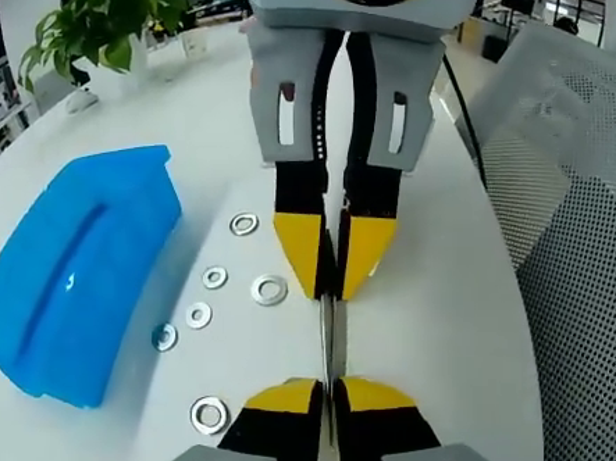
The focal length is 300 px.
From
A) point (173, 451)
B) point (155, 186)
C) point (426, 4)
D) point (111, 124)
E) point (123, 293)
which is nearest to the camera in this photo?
point (426, 4)

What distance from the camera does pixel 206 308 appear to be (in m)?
0.149

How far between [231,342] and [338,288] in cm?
6.1

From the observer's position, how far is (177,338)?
13.8cm

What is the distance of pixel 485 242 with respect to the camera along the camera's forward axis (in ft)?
0.555

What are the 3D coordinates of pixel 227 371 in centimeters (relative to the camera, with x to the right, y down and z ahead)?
(-4.0, 6.7, 12.6)

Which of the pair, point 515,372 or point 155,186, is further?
point 155,186

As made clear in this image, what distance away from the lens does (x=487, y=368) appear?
114mm

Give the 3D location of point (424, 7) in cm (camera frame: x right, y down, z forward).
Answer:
(3.6, -7.3, 6.8)

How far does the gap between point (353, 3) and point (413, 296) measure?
13.9 cm

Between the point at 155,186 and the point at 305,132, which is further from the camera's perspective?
the point at 155,186

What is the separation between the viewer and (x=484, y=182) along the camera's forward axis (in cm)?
22.2

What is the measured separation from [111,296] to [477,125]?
0.358 m

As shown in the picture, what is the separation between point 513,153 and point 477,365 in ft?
0.718

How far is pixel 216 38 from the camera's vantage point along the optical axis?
0.873m

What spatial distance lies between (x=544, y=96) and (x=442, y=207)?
0.548ft

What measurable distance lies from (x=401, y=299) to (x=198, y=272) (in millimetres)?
118

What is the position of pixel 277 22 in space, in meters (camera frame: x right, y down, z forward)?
(-0.013, -0.080, 0.092)

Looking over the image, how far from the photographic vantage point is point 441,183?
212 millimetres

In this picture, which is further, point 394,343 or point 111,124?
point 111,124

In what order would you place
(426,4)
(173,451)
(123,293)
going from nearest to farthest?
(426,4)
(173,451)
(123,293)

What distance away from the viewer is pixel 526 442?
8.3 centimetres

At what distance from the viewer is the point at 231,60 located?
54.4cm
